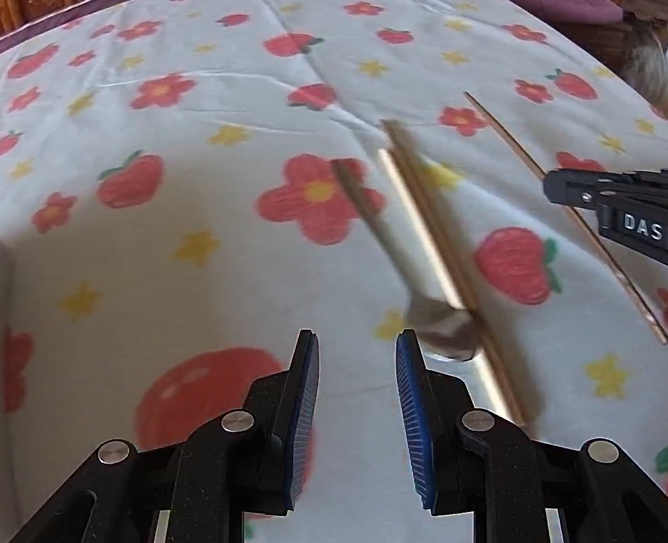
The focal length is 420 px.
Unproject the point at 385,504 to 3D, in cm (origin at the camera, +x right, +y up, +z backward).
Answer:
(1.9, -9.3, -14.5)

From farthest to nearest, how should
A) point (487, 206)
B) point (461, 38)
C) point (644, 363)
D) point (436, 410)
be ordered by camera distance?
point (461, 38) → point (487, 206) → point (644, 363) → point (436, 410)

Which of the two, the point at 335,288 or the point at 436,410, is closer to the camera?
the point at 436,410

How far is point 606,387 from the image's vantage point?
16.6cm

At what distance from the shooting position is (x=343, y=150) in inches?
10.03

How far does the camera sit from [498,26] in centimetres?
37.9

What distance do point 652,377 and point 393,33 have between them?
364 mm

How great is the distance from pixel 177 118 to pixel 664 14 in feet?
5.63

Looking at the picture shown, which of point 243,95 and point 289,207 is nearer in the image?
point 289,207

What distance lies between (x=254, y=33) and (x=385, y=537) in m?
0.41

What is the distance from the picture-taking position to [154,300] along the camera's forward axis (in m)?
0.20

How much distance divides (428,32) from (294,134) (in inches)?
8.40

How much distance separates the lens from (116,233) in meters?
0.22

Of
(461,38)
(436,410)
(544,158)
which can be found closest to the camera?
(436,410)

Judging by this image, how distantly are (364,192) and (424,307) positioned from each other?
79mm

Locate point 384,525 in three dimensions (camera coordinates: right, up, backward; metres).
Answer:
(0.018, -0.101, -0.141)

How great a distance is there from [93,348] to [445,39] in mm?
392

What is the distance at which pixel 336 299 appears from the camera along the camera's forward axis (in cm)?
19.7

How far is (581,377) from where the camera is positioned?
0.17 meters

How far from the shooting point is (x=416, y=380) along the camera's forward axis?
0.09 m

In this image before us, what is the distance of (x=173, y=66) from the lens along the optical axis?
0.32 meters

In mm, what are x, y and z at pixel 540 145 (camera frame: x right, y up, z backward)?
(148, 89, -262)

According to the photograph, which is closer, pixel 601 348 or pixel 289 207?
pixel 601 348
